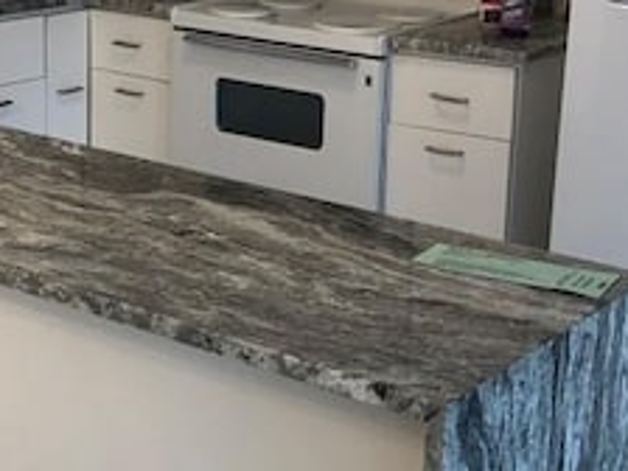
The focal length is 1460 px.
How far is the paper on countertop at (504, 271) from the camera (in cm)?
218.9
